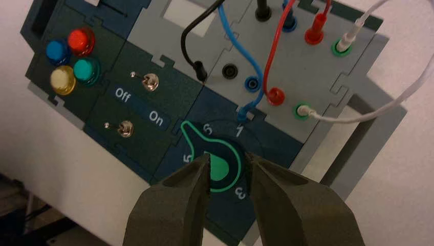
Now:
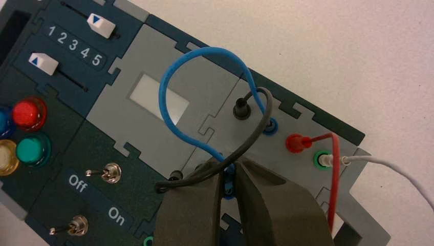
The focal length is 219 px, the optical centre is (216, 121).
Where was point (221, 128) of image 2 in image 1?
[245, 31]
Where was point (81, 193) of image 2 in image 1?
[126, 103]
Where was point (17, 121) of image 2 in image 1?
[71, 47]
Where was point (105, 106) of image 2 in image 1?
[143, 27]
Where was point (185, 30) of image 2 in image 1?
out of view
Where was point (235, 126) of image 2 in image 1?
[257, 28]
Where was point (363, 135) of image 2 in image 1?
[381, 20]
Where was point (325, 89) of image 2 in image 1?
hidden
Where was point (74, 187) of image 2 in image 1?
[120, 98]
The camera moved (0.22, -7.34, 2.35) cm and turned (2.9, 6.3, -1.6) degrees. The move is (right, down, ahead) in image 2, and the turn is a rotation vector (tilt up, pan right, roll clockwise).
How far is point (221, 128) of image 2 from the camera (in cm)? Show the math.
In image 1: (245, 31)
Lens distortion: small
With the camera's turn undone = (245, 31) rotated by (-2.9, -6.3, 1.6) degrees = (223, 45)
Parallax in y = 45 - 128 = -83 px
Pixels from centre = 45 - 121 = -76 px
Depth = (focal length * move down - pixels from centre * move ahead) / parallax = (219 * (-7.34) - (-76) * 2.35) / (-83) = (-1607.46 - (-178.6)) / (-83) = -1428.86 / (-83) = 17.2 cm
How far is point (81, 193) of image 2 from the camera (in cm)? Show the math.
In image 1: (126, 103)
Lens distortion: small
With the camera's turn undone = (126, 103) rotated by (-2.9, -6.3, 1.6) degrees = (97, 110)
Parallax in y = 110 - 193 = -83 px
Pixels from centre = 110 - 121 = -11 px
Depth = (focal length * move down - pixels from centre * move ahead) / parallax = (219 * (-7.34) - (-11) * 2.35) / (-83) = (-1607.46 - (-25.85)) / (-83) = -1581.61 / (-83) = 19.1 cm
